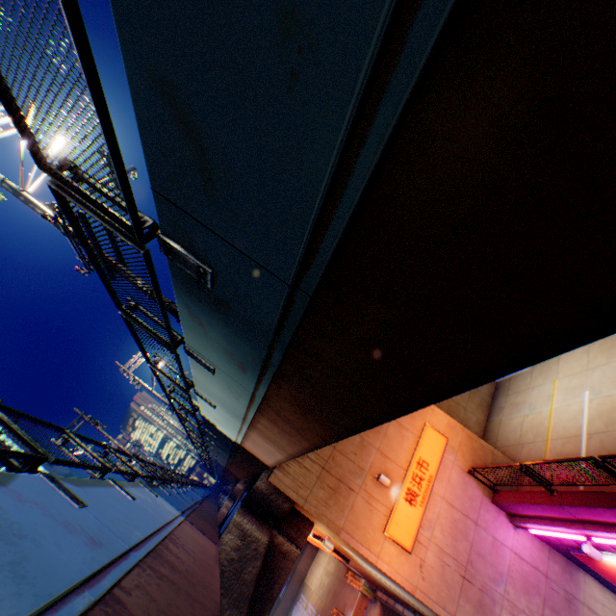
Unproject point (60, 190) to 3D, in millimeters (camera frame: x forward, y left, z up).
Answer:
(2818, 2268, 1079)

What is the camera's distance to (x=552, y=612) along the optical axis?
10891 mm

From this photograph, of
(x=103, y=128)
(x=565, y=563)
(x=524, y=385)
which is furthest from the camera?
(x=524, y=385)

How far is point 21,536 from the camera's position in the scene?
6.83 ft

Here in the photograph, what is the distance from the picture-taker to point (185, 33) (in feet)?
4.20

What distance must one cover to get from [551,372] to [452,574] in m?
10.3

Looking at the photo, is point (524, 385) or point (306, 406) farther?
point (524, 385)

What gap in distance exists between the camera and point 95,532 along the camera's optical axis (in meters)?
3.01

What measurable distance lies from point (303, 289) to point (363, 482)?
1166cm

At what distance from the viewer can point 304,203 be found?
155cm

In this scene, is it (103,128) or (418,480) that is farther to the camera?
(418,480)

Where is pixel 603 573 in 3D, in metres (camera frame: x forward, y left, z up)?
(10.87, -10.41, -9.36)

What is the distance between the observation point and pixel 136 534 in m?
3.83

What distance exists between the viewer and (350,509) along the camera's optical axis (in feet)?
35.8

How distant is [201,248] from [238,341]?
1.25m

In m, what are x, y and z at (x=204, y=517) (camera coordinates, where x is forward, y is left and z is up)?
(11.14, 3.74, -7.57)

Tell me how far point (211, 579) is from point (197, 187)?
558cm

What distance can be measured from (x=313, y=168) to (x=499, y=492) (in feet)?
50.3

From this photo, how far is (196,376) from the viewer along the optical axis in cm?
584

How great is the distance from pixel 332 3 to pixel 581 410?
54.3 ft

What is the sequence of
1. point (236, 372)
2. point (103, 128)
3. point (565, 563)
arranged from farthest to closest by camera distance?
point (565, 563)
point (236, 372)
point (103, 128)

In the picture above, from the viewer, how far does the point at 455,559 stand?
35.9ft

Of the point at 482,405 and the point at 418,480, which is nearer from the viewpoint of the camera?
the point at 418,480
